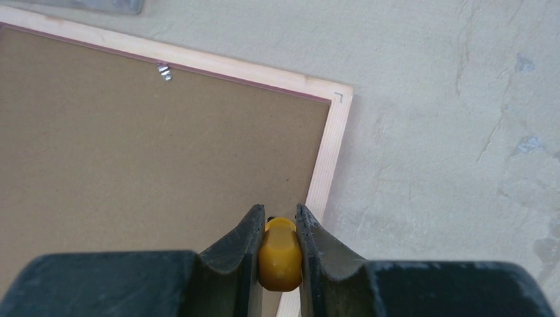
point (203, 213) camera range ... 0.228 m
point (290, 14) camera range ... 0.257 m
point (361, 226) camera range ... 0.230 m
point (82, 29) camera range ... 0.248 m
